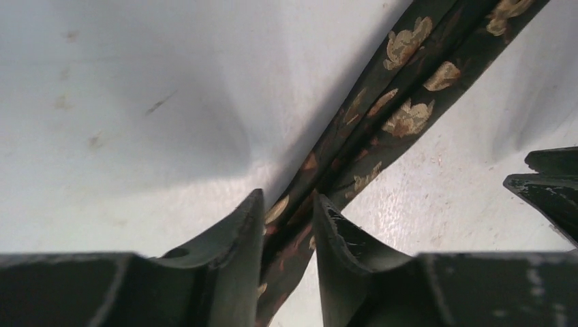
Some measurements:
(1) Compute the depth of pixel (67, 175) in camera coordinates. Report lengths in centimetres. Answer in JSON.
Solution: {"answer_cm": 12.9}
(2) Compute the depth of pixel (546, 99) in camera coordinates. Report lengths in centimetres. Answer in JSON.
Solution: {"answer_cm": 21.2}
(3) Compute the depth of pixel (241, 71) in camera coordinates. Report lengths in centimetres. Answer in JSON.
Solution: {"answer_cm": 13.3}
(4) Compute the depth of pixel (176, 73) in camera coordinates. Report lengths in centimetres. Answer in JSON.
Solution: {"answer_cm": 12.4}
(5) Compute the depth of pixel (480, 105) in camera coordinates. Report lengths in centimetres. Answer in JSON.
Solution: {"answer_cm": 19.3}
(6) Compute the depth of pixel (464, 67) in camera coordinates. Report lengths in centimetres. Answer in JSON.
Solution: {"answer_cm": 15.7}
